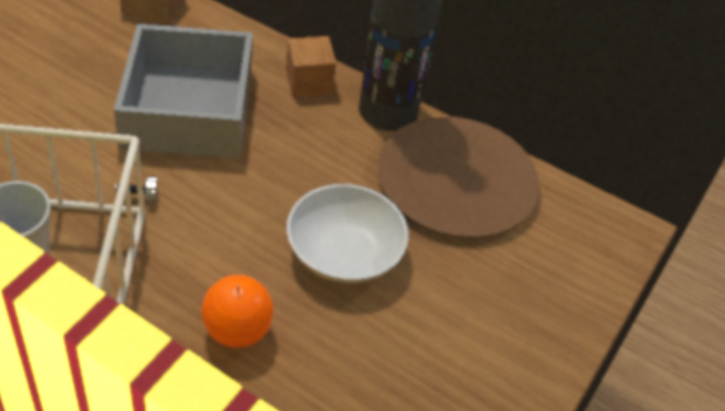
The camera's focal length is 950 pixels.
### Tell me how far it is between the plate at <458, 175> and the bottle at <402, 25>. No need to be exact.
Straight line: 196 mm.

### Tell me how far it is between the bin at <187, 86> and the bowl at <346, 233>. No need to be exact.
Straight line: 302 mm.

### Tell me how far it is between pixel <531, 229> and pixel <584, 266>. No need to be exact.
Straight line: 69 mm.

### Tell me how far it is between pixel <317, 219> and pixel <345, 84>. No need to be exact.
Straight line: 240 mm.

